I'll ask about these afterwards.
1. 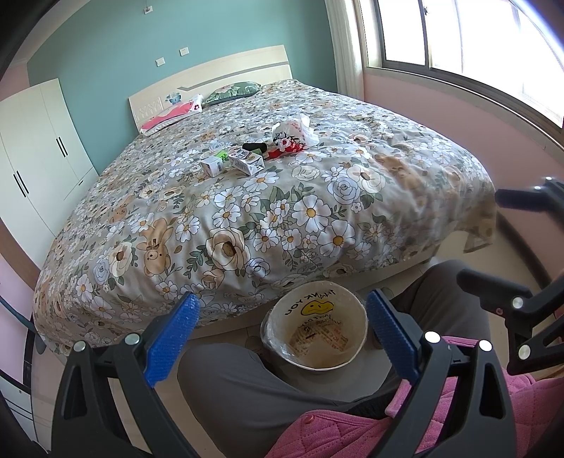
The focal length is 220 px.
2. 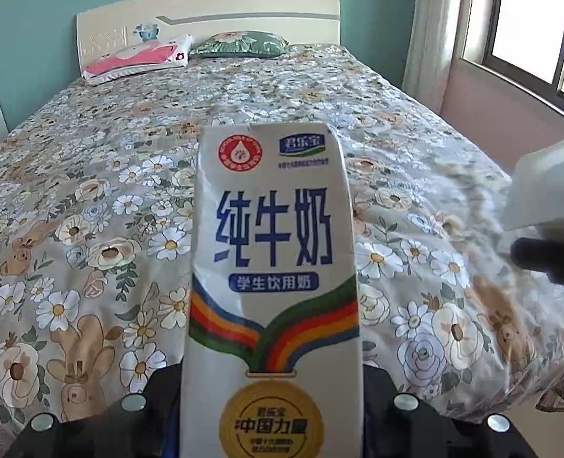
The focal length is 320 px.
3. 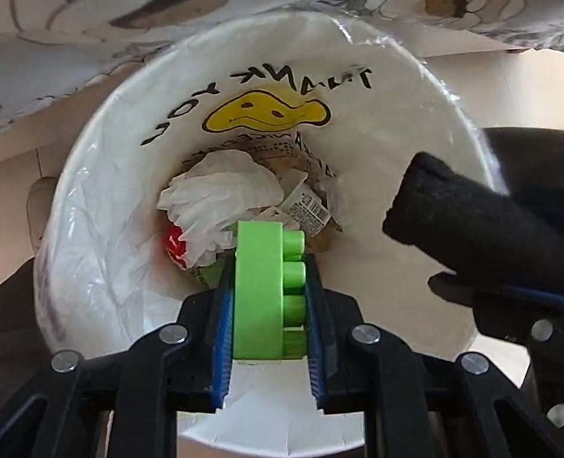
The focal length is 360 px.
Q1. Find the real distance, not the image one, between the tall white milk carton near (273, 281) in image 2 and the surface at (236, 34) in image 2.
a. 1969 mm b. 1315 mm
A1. a

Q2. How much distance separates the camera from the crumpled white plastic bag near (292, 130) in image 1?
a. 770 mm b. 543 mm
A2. b

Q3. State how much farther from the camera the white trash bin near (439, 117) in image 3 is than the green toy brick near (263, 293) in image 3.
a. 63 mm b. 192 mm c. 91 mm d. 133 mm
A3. c

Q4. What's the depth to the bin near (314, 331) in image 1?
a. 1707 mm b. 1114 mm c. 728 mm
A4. c

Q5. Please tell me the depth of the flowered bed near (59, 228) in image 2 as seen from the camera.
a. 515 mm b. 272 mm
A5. a

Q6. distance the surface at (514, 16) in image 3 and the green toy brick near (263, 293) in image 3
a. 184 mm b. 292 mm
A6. a

